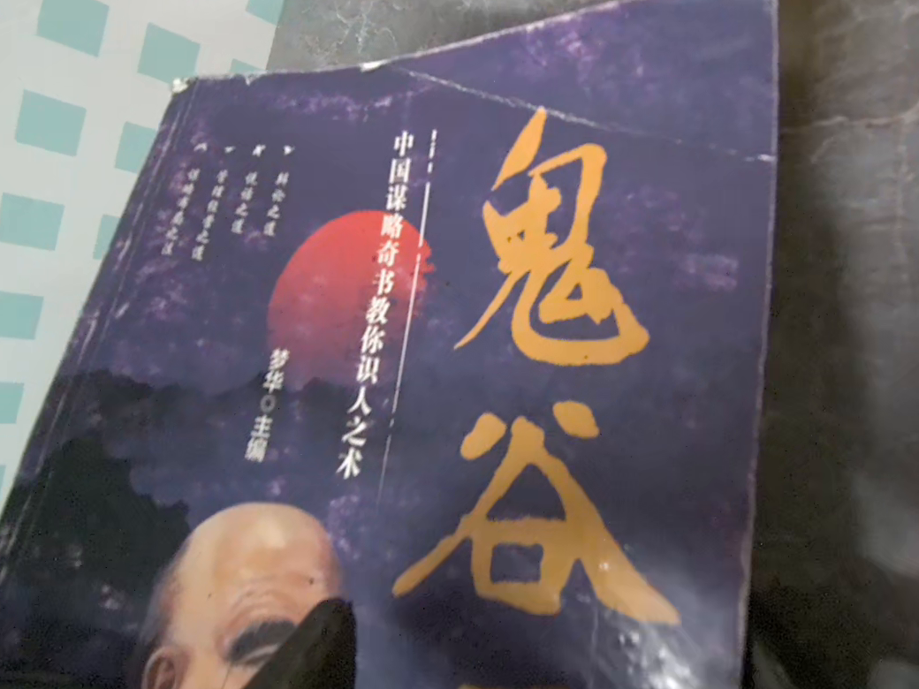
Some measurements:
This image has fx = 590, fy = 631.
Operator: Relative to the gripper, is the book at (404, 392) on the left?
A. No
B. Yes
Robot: B
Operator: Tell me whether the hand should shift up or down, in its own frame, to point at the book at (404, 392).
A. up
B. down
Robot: A
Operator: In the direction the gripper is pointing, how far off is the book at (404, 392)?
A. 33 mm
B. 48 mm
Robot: A
